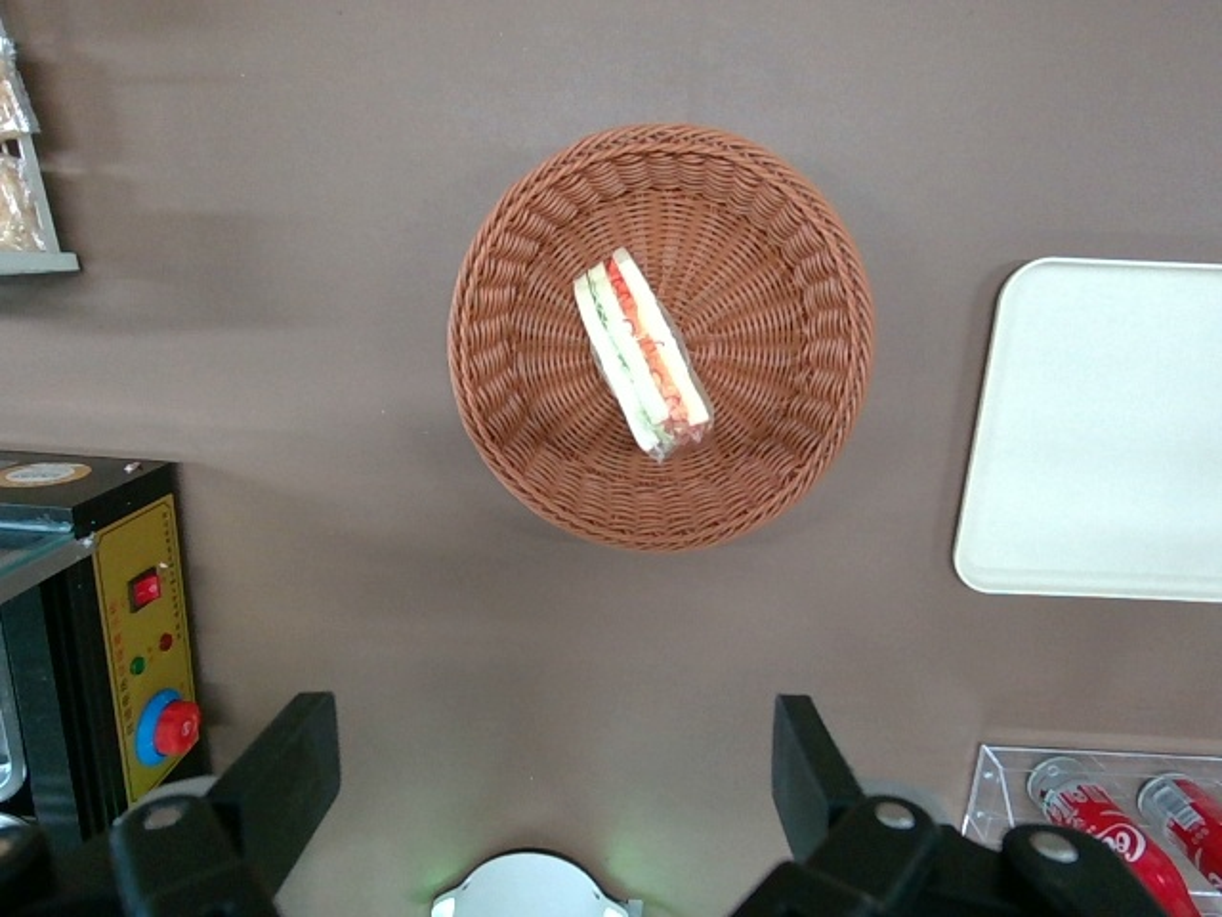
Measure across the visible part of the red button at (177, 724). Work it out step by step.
True size ~ 4.4 cm
Edges: (177, 702), (177, 755)
Size in the image = 755 - 702 = 53 px
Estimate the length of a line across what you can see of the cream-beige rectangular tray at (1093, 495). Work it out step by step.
True size ~ 26.7 cm
Edges: (1087, 594), (1100, 260)
Size in the image = sqrt((1100 - 1087)**2 + (594 - 260)**2) = 334 px
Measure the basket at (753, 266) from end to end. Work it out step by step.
True size ~ 28.9 cm
Edges: (660, 125), (660, 549)
Size in the image = 549 - 125 = 424 px
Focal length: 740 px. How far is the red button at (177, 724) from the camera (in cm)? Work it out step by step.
Depth = focal length * true size / size in the image = 740 * 4.4 / 53 = 61.4 cm
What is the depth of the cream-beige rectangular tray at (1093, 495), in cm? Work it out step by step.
Depth = focal length * true size / size in the image = 740 * 26.7 / 334 = 59.2 cm
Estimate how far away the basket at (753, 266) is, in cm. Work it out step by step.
Depth = focal length * true size / size in the image = 740 * 28.9 / 424 = 50.4 cm
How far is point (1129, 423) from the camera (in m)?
0.569
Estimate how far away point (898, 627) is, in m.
0.623
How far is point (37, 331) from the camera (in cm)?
56.8
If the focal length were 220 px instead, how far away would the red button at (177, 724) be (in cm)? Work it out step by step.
Depth = focal length * true size / size in the image = 220 * 4.4 / 53 = 18.3 cm
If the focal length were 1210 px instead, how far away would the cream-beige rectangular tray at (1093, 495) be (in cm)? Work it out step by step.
Depth = focal length * true size / size in the image = 1210 * 26.7 / 334 = 96.7 cm
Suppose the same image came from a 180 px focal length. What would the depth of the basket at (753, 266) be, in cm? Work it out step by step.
Depth = focal length * true size / size in the image = 180 * 28.9 / 424 = 12.3 cm
